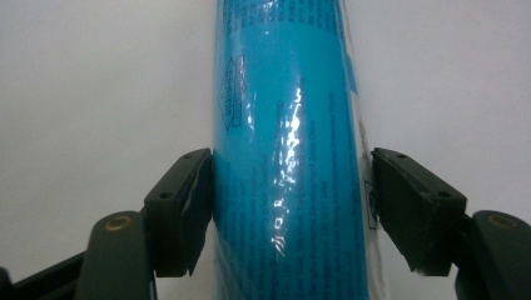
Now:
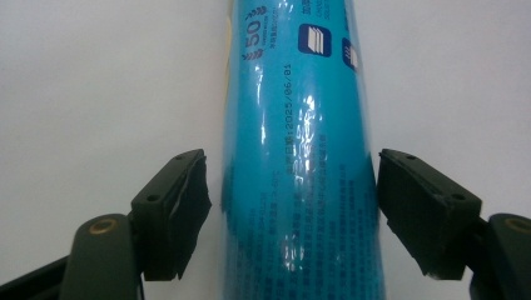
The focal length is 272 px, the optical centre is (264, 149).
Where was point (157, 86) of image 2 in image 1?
out of view
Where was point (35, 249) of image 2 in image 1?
[75, 83]
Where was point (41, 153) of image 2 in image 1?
[75, 18]
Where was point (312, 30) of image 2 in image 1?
out of view
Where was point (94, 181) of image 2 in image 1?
[117, 36]
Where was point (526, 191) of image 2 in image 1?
[505, 39]
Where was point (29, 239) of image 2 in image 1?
[70, 76]
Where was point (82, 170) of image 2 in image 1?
[107, 29]
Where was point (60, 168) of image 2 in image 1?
[90, 28]
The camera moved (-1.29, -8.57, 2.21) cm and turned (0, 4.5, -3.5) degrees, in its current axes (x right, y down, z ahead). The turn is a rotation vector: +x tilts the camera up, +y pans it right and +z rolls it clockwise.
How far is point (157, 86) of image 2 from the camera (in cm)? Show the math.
In image 1: out of view, so can't triangulate
Depth ≈ 14.3 cm
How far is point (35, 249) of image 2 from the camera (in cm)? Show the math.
In image 1: (75, 83)
Lens distortion: small
With the camera's turn undone = (75, 83) rotated by (0, -4.5, 3.5) degrees = (46, 66)
Parallax in y = 66 - 249 = -183 px
Pixels from centre = 66 - 149 = -83 px
Depth = (focal length · move down - pixels from centre · move ahead) / parallax = (272 · (-8.57) - (-83) · 2.21) / (-183) = (-2331.04 - (-183.43)) / (-183) = -2147.61 / (-183) = 11.7 cm
